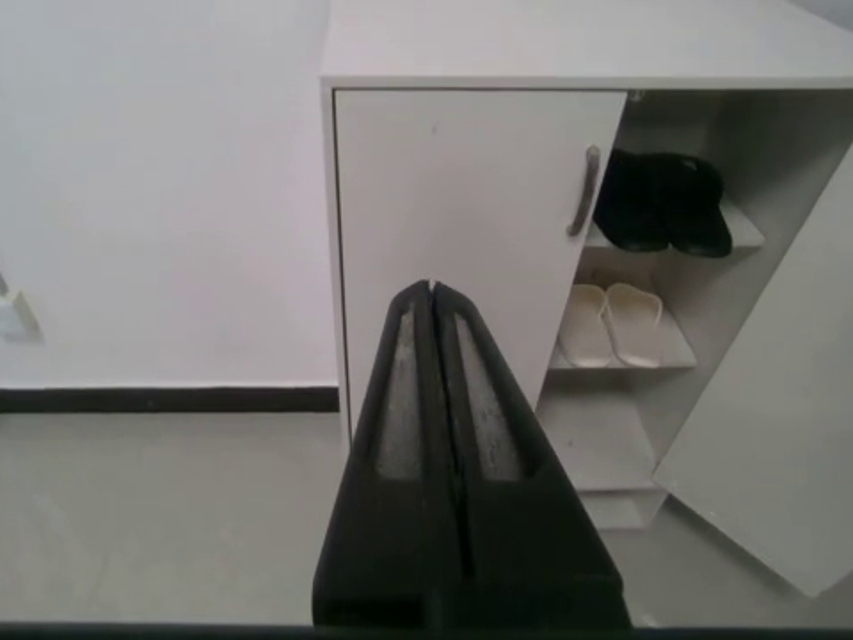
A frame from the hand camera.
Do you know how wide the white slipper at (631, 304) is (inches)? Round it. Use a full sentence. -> For the white slipper at (631, 304), the width is 3 in.
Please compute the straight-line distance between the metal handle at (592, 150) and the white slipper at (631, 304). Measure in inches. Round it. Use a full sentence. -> Between the metal handle at (592, 150) and the white slipper at (631, 304), the distance is 18 in.
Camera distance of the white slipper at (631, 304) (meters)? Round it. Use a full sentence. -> From the viewpoint of this photo, the white slipper at (631, 304) is 0.96 m away.
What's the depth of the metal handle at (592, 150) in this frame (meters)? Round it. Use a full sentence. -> The distance from the camera to the metal handle at (592, 150) is 0.56 m.
